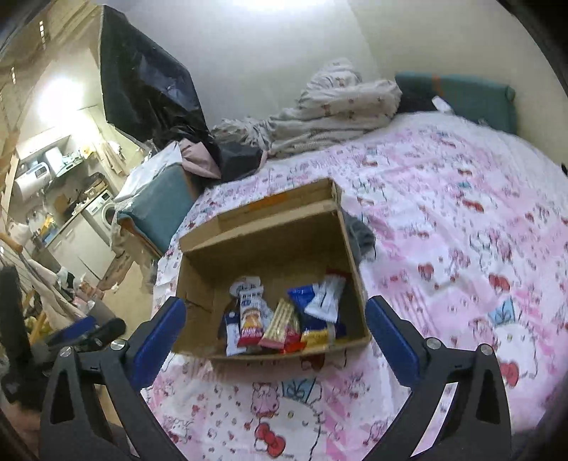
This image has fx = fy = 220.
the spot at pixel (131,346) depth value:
6 centimetres
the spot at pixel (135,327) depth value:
120 centimetres
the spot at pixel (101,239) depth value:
216 centimetres
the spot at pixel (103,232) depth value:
215 centimetres
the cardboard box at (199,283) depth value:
39 centimetres
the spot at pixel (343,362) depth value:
26 centimetres
